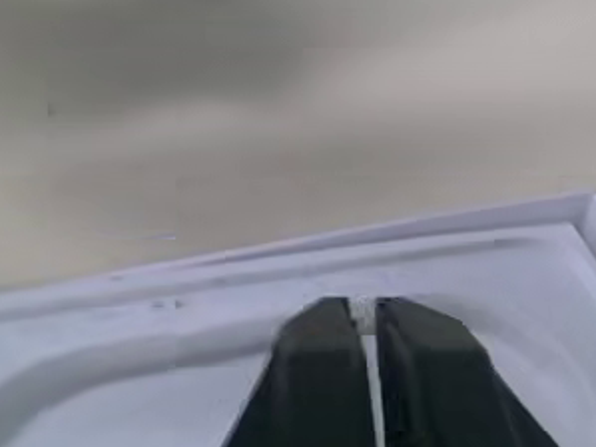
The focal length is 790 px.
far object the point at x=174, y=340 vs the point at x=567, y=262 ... the point at x=567, y=262
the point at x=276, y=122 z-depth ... 0.242 metres
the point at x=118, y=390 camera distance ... 0.149 metres
